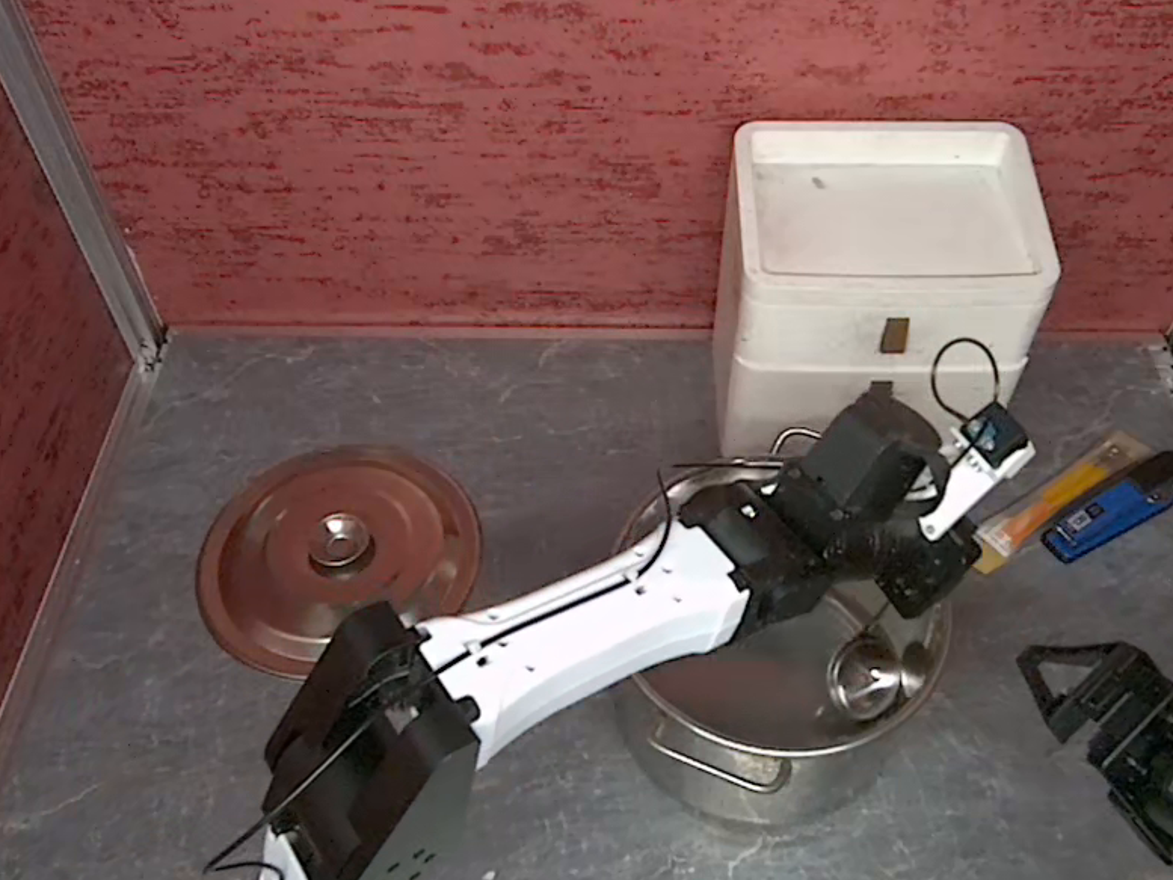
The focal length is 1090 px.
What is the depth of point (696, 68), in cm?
100.5
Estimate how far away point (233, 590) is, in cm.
102.3
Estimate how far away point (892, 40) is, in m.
0.989
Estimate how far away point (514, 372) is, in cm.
120.4
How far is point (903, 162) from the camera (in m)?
1.047
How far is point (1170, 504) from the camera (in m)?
1.091
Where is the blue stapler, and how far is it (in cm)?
(1149, 486), 106.2 cm
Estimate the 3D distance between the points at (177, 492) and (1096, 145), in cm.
97.7
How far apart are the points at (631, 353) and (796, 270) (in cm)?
31.1
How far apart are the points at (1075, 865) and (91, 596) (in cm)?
88.8
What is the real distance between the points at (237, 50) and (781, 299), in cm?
54.5
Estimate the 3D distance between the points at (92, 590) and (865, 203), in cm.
81.2
